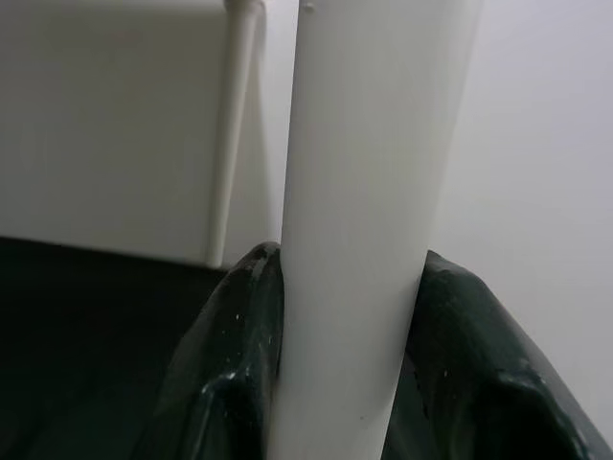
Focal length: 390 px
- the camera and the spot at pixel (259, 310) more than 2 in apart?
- Yes
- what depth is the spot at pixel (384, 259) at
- Approx. 2.9 in
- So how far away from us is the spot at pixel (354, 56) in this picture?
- Approx. 2.6 in
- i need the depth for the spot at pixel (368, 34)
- Approx. 2.5 in
